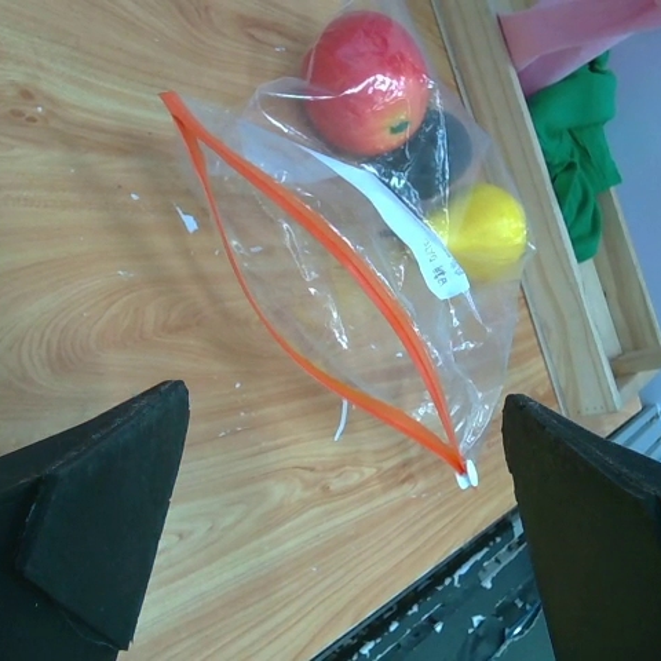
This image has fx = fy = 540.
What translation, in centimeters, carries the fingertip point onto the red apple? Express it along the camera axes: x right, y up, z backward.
(1.3, 16.6, -15.5)

